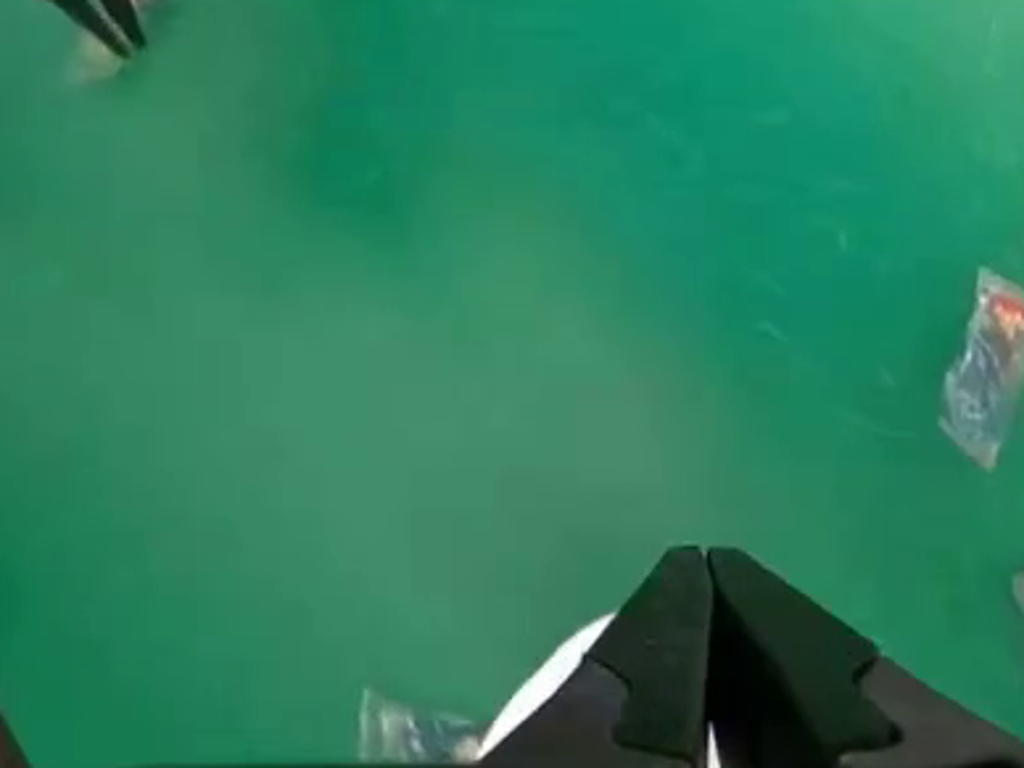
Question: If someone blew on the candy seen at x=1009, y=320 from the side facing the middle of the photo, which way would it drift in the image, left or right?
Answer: right

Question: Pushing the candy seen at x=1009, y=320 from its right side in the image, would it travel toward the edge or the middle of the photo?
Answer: the middle

